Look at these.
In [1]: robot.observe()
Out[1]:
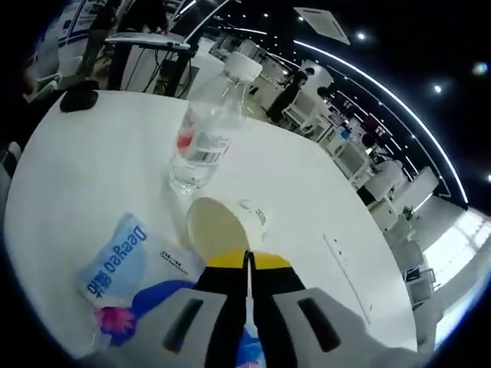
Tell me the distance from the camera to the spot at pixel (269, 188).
about 32.0 centimeters
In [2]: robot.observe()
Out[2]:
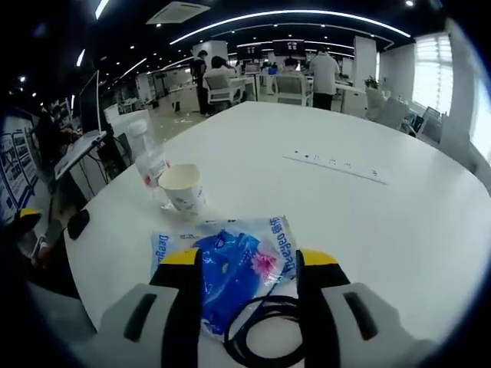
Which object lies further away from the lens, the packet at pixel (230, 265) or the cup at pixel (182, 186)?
the cup
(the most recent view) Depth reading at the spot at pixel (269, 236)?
about 22.6 centimeters
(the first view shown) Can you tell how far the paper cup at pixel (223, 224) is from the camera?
about 13.6 centimeters
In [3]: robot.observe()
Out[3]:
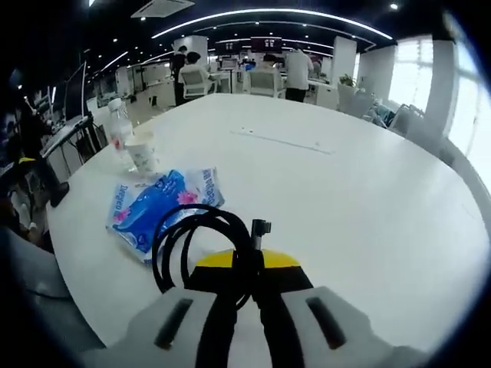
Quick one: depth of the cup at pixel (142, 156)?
about 27.2 centimeters
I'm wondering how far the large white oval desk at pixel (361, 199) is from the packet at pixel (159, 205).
about 35.8 centimeters
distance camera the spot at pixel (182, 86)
about 294.3 centimeters
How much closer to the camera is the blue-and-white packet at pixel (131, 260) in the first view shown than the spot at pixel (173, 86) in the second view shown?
448.7 centimeters
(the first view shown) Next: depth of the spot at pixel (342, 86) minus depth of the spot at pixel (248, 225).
about 418.3 centimeters
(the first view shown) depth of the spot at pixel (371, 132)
about 225.7 centimeters
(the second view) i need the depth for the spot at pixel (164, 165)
about 25.7 centimeters
